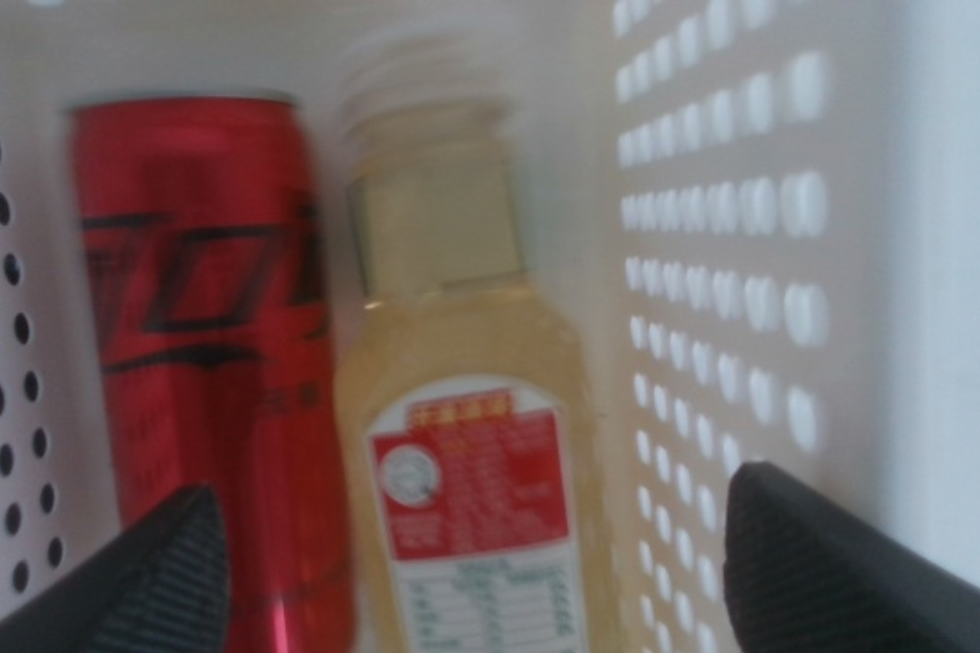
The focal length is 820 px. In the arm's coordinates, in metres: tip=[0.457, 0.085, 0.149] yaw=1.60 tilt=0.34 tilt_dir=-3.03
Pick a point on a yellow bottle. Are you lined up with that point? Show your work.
Yellow bottle: at (464, 453)
Spot straight below the gripper: (488, 454)
Error right in the image ~ -0.005 m
Error up in the image ~ 0.000 m
Image right, in the arm's axes = (cos(yaw), sin(yaw)) = (cos(1.60), sin(1.60)) = (-0.029, 1.000)
Image up, in the arm's axes = (-sin(yaw), cos(yaw)) = (-1.000, -0.029)
Move = error right * image right + error up * image up = -0.005 * (-0.029, 1.000) + 0.000 * (-1.000, -0.029) = (0.000, -0.005) m
New position = tip + move = (0.457, 0.085) + (0.000, -0.005) = (0.457, 0.080) m
Distance to move = sqrt(0.000**2 + (-0.005)**2) = 0.005 m
Lined up (within 0.02 m)? 0.005 < 0.02, so yes
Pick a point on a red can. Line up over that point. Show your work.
Red can: at (200, 346)
Spot straight below the gripper: (488, 454)
Error right in the image ~ -0.059 m
Error up in the image ~ 0.026 m
Image right, in the arm's axes = (cos(yaw), sin(yaw)) = (cos(1.60), sin(1.60)) = (-0.029, 1.000)
Image up, in the arm's axes = (-sin(yaw), cos(yaw)) = (-1.000, -0.029)
Move = error right * image right + error up * image up = -0.059 * (-0.029, 1.000) + 0.026 * (-1.000, -0.029) = (-0.024, -0.060) m
New position = tip + move = (0.457, 0.085) + (-0.024, -0.060) = (0.433, 0.025) m
Distance to move = sqrt((-0.024)**2 + (-0.060)**2) = 0.065 m
Lined up before moving (within 0.02 m)? 0.065 >= 0.02, so no
